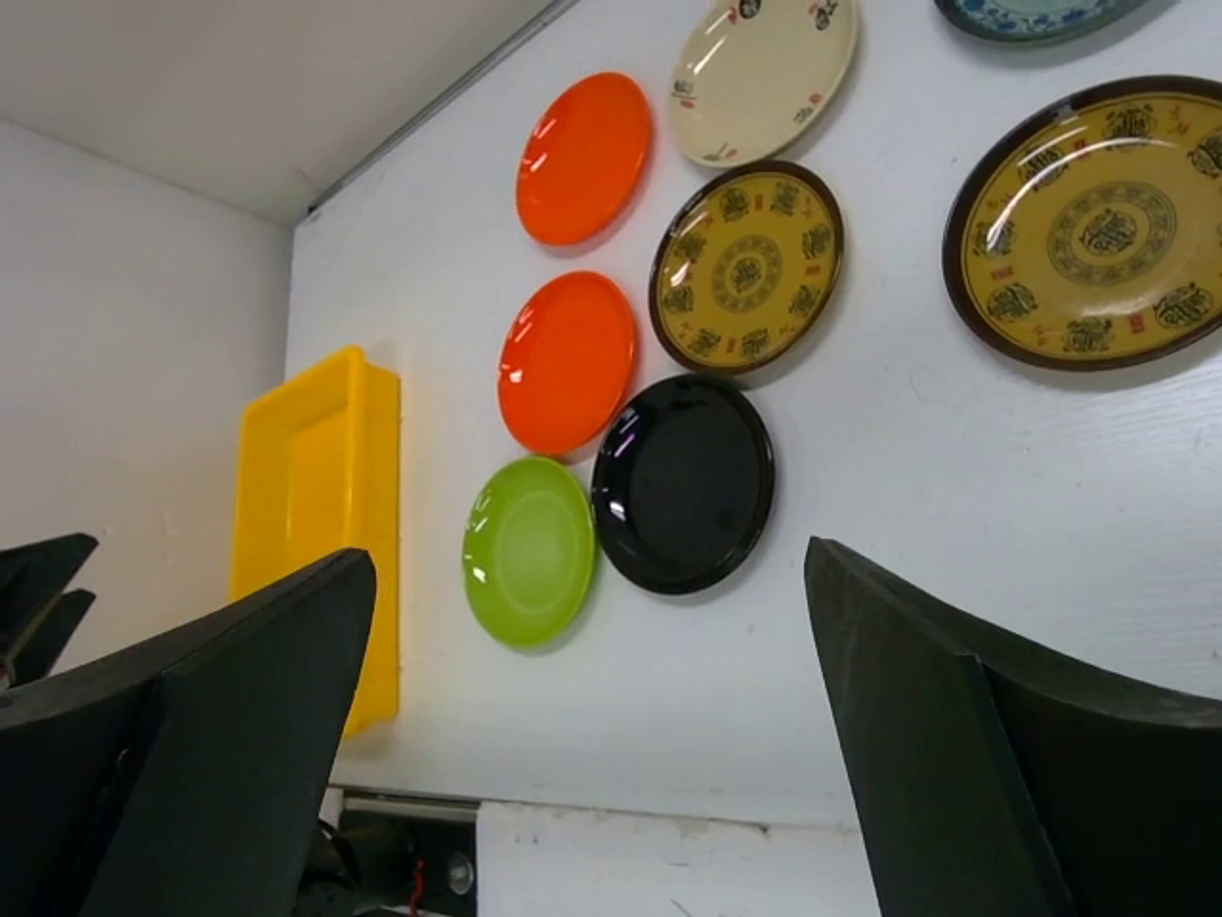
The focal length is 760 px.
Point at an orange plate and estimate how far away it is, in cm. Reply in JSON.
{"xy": [587, 148], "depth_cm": 63.8}
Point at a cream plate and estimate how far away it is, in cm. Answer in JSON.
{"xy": [760, 67], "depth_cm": 54.0}
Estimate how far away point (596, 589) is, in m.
0.562
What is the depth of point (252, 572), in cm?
83.5
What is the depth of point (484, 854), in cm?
58.7
